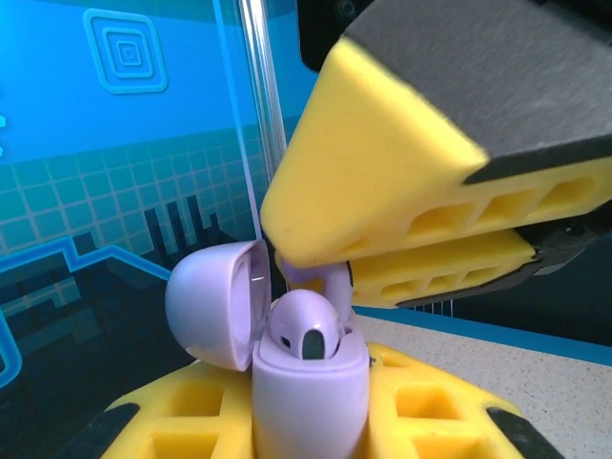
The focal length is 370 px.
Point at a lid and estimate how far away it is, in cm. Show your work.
Position in the image: (217, 291)
Edges: (215, 245), (222, 367)
Apparent span = √((222 - 215)² + (367 - 245)²) = 122 px
Real span ≈ 2.1 cm
Distance from the camera = focal length × real span / apparent span = 370 × 2.1 / 122 = 6.4 cm
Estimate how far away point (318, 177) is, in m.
0.063
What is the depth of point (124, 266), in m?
0.579
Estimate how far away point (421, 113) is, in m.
0.054
